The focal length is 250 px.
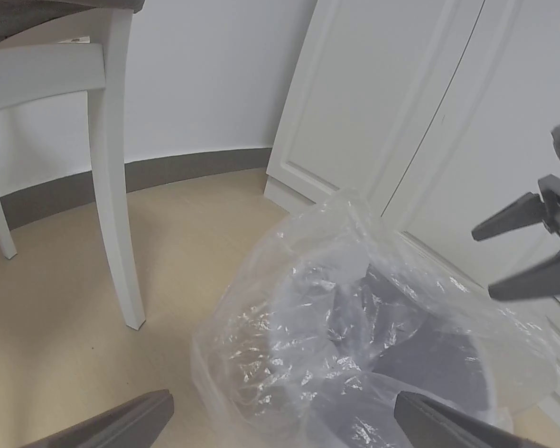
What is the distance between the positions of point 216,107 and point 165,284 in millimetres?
605

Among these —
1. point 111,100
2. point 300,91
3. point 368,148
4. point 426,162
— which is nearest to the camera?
point 111,100

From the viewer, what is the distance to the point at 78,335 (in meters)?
0.301

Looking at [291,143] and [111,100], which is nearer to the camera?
[111,100]

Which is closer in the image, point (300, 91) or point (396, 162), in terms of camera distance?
point (396, 162)

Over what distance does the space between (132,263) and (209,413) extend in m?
0.235

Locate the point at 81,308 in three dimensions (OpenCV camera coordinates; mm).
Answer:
(-353, 131, 341)

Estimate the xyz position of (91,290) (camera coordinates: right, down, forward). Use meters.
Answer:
(-0.356, 0.108, 0.379)

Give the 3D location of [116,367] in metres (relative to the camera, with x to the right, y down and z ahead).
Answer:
(-0.249, 0.202, 0.281)

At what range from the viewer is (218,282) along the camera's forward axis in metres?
0.492

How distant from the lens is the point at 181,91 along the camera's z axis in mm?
659

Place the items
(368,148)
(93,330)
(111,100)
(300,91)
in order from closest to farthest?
(111,100) < (93,330) < (368,148) < (300,91)

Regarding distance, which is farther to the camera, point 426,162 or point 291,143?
point 291,143

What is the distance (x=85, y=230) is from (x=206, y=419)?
0.511 metres

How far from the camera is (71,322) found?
313 mm

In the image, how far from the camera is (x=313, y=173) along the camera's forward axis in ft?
2.370

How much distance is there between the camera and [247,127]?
36.83 inches

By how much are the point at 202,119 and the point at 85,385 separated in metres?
0.766

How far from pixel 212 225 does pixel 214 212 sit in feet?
0.224

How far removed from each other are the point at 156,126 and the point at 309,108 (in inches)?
16.97

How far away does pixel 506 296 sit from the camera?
117 millimetres

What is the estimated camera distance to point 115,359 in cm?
29.2

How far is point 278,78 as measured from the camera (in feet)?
2.990
